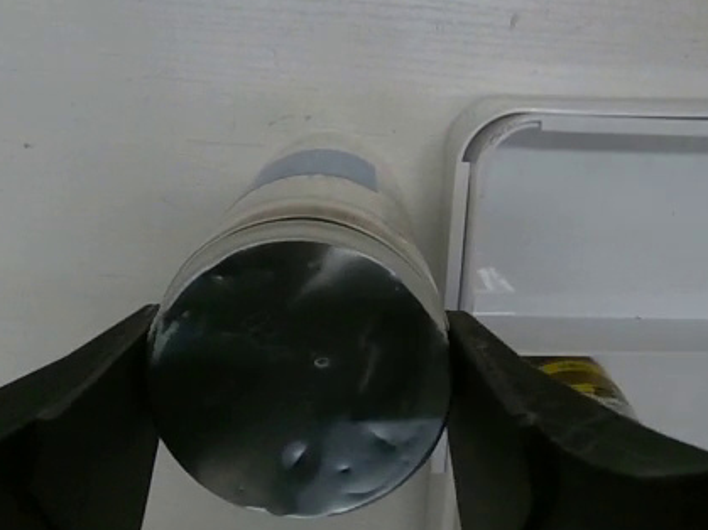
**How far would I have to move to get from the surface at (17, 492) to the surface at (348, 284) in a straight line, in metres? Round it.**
0.06 metres.

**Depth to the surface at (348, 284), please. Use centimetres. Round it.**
12 centimetres.

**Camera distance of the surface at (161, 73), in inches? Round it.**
10 inches.

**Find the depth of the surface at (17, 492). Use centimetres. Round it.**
8 centimetres.

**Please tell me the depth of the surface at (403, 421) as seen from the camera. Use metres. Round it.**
0.12 metres.

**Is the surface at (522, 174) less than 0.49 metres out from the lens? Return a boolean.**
True

